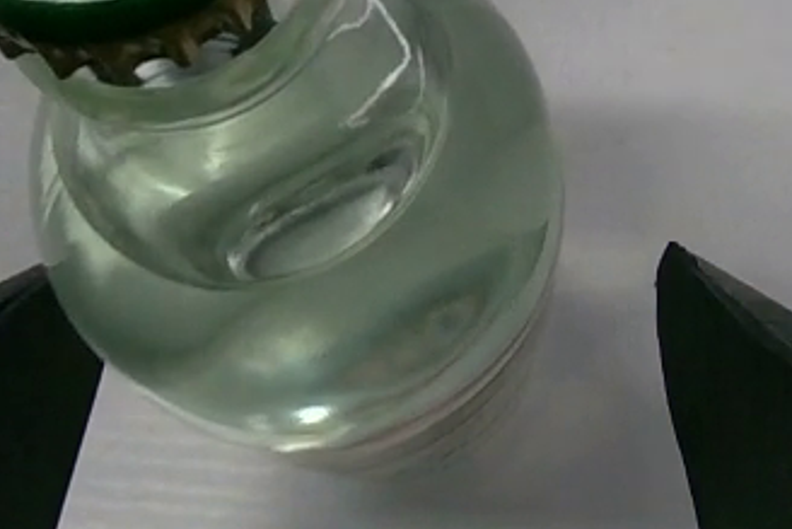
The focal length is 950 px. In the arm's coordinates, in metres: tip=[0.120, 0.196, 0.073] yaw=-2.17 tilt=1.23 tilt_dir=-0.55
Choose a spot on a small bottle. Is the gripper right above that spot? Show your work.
Small bottle: pixel (295, 177)
Going straight down, the gripper lands at: (381, 276)
Offset right in the image ≈ 0.006 m (as if seen from straight overhead; perspective puts the point's pixel left of the landing spot)
Offset up in the image ≈ -0.009 m (as if seen from straight overhead; perspective puts the point's pixel above the landing spot)
Image right, in the arm's axes = (cos(yaw), sin(yaw)) = (cos(-2.17), sin(-2.17)) = (-0.564, -0.826)
Image up, in the arm's axes = (-sin(yaw), cos(yaw)) = (0.826, -0.564)
Move = offset right · image right + offset up · image up = 0.006 · (-0.564, -0.826) + (-0.009) · (0.826, -0.564) = (-0.011, 0.000) m
Goal = tip + move = (0.120, 0.196) + (-0.011, 0.000) = (0.109, 0.196) m
Length of the move = √((-0.011)² + 0.000²) = 0.011 m
Lined up (within 0.02 m)? 0.011 < 0.02, so yes
